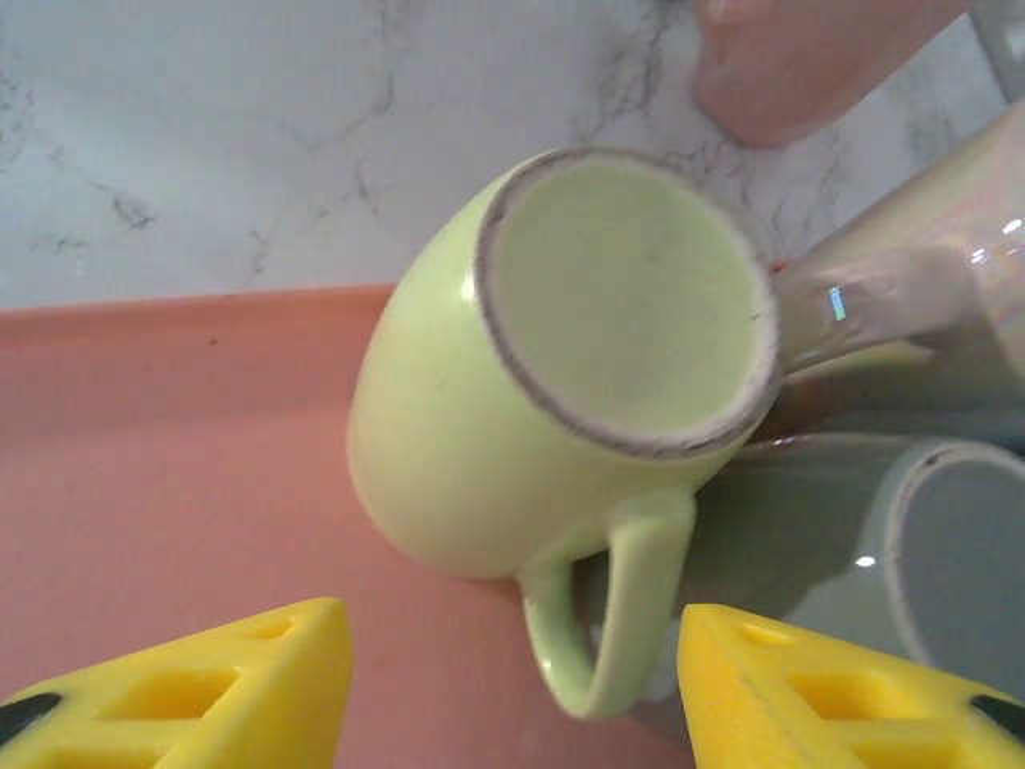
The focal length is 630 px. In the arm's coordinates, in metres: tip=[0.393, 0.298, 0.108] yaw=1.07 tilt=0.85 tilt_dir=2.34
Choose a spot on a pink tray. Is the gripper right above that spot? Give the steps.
Pink tray: at (180, 503)
Where the gripper would land: (411, 633)
Error right in the image ≈ -0.063 m
Error up in the image ≈ 0.032 m
Image right, in the arm's axes = (cos(yaw), sin(yaw)) = (cos(1.07), sin(1.07)) = (0.480, 0.877)
Image up, in the arm's axes = (-sin(yaw), cos(yaw)) = (-0.877, 0.480)
Move = error right × image right + error up × image up = -0.063 × (0.480, 0.877) + 0.032 × (-0.877, 0.480) = (-0.058, -0.040) m
New position = tip + move = (0.393, 0.298) + (-0.058, -0.040) = (0.335, 0.258) m
Length of the move = √((-0.058)² + (-0.040)²) = 0.070 m
Lined up (within 0.02 m)? 0.070 ≥ 0.02, so no
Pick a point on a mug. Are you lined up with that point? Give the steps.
Mug: at (570, 361)
Where the gripper would land: (411, 633)
Error right in the image ≈ 0.004 m
Error up in the image ≈ 0.039 m
Image right, in the arm's axes = (cos(yaw), sin(yaw)) = (cos(1.07), sin(1.07)) = (0.480, 0.877)
Image up, in the arm's axes = (-sin(yaw), cos(yaw)) = (-0.877, 0.480)
Move = error right × image right + error up × image up = 0.004 × (0.480, 0.877) + 0.039 × (-0.877, 0.480) = (-0.032, 0.022) m
New position = tip + move = (0.393, 0.298) + (-0.032, 0.022) = (0.361, 0.320) m
Length of the move = √((-0.032)² + 0.022²) = 0.039 m
Lined up (within 0.02 m)? 0.039 ≥ 0.02, so no
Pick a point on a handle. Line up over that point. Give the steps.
Handle: at (905, 295)
Where the gripper would land: (411, 633)
Error right in the image ≈ 0.081 m
Error up in the image ≈ 0.066 m
Image right, in the arm's axes = (cos(yaw), sin(yaw)) = (cos(1.07), sin(1.07)) = (0.480, 0.877)
Image up, in the arm's axes = (-sin(yaw), cos(yaw)) = (-0.877, 0.480)
Move = error right × image right + error up × image up = 0.081 × (0.480, 0.877) + 0.066 × (-0.877, 0.480) = (-0.019, 0.103) m
New position = tip + move = (0.393, 0.298) + (-0.019, 0.103) = (0.374, 0.401) m
Length of the move = √((-0.019)² + 0.103²) = 0.105 m
Lined up already (within 0.02 m)? 0.105 ≥ 0.02, so no
